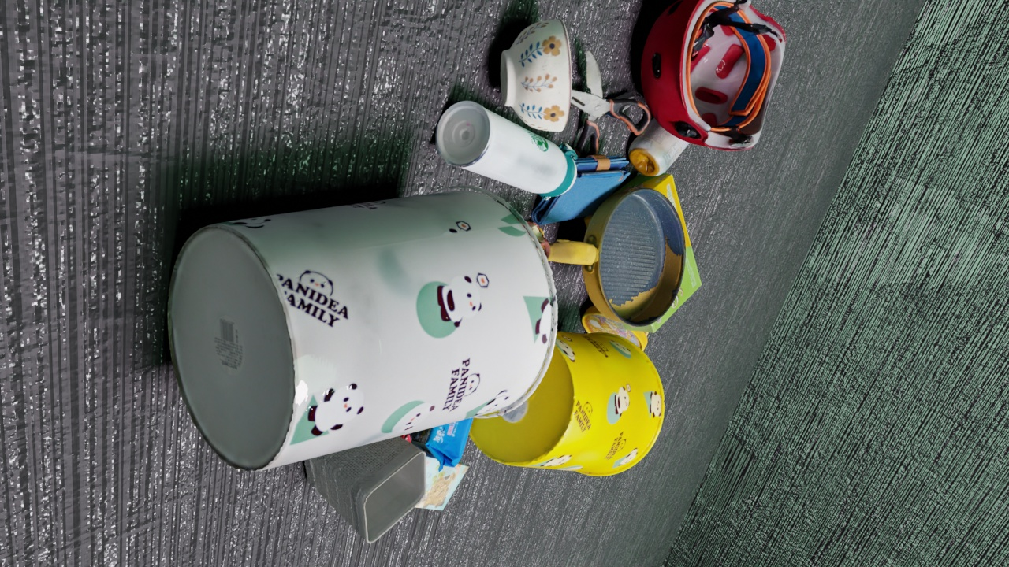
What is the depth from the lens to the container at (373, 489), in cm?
80.8
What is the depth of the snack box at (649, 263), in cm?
115.0
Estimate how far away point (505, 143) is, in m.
0.776
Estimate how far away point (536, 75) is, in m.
0.724
